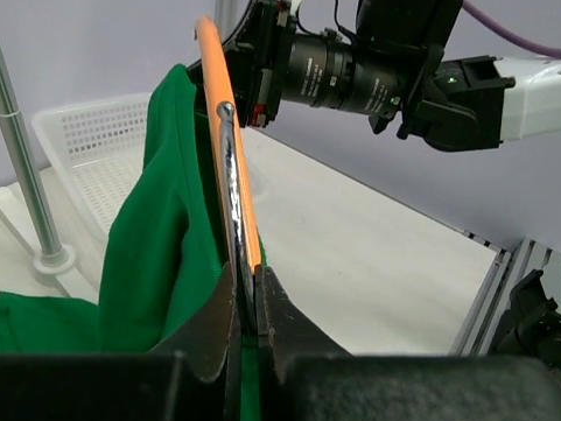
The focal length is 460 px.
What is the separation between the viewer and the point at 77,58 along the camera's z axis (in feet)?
2.41

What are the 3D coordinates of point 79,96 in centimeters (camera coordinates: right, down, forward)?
(-34.8, -19.9, 77.4)

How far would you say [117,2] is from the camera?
2.461 feet

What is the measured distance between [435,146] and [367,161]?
22.42 inches

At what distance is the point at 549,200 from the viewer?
79.9cm

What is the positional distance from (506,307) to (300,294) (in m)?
0.32

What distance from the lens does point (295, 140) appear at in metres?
1.04

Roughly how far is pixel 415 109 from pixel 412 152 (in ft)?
1.80

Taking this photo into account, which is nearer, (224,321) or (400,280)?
(224,321)

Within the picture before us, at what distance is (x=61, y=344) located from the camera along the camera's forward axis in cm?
52.9

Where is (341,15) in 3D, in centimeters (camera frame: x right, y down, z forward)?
(11.2, -36.0, 84.8)

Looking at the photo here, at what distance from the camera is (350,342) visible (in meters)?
0.61

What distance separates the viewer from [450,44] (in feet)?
2.51

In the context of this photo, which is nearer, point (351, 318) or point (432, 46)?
point (432, 46)

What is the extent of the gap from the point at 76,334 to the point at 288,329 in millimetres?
531

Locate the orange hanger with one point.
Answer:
(210,63)

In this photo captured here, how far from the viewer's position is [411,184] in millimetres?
930

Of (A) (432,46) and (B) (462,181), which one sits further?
(B) (462,181)
